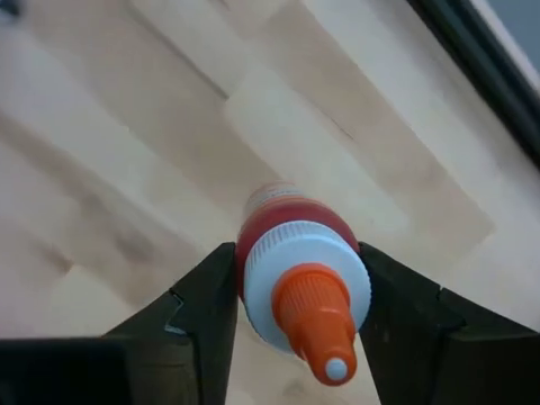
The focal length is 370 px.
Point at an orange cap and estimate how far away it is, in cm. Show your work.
Location: (311, 297)
Opposite edges: (290, 270), (354, 373)
Apparent size = sqrt((354 - 290)^2 + (373 - 270)^2) = 121 px
Physical size: about 2.5 cm
Depth = focal length * physical size / apparent size = 370 * 2.5 / 121 = 7.6 cm
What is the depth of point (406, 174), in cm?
26.7
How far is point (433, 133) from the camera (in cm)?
26.5
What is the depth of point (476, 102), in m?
0.266
